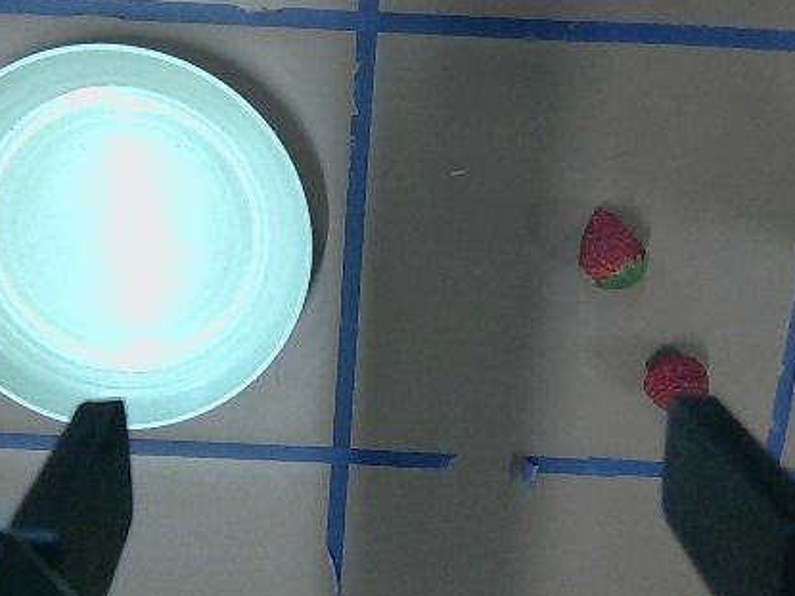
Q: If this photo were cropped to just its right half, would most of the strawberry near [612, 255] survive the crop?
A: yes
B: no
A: A
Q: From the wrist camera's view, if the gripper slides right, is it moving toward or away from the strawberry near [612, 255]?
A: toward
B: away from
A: A
